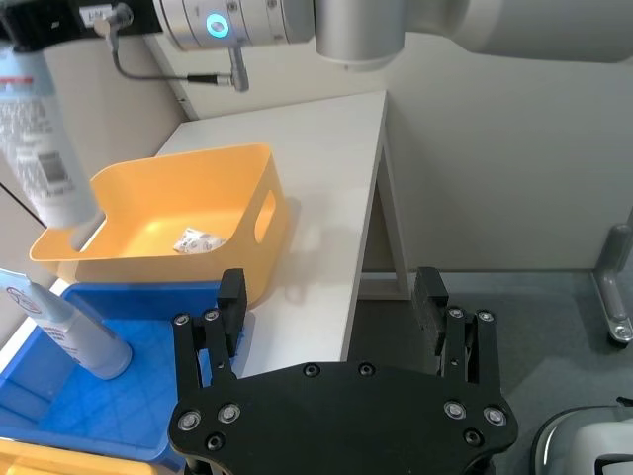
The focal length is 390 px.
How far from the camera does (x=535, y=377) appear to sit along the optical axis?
3.491 feet

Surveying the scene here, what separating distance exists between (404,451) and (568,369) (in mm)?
1209

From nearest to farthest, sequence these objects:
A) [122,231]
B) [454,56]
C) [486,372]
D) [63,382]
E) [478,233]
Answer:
[486,372] → [63,382] → [122,231] → [454,56] → [478,233]

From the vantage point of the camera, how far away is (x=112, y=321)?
52.6cm

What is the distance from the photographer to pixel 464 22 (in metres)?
0.242

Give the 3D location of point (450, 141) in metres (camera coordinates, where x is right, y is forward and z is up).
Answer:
(0.307, 0.882, 0.220)

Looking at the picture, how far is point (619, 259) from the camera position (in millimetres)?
1048

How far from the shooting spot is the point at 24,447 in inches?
13.67

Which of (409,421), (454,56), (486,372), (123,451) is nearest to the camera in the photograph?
(409,421)

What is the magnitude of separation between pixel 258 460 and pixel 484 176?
957 millimetres

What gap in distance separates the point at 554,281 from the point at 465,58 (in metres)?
0.878

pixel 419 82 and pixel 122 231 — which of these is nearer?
pixel 122 231

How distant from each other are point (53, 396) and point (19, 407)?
1.50 inches

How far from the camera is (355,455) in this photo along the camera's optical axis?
0.344 feet

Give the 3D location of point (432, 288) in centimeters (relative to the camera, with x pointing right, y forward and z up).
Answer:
(5.1, 16.8, -2.2)

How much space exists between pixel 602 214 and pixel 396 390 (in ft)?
3.585

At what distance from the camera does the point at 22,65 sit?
24.2cm

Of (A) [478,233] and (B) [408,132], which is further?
(A) [478,233]

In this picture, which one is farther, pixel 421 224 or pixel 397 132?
pixel 421 224

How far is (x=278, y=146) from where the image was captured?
0.768m

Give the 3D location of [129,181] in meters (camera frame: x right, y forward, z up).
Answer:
(-0.266, 0.552, 0.080)

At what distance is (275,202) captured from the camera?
1.721 ft

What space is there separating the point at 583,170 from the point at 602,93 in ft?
0.621
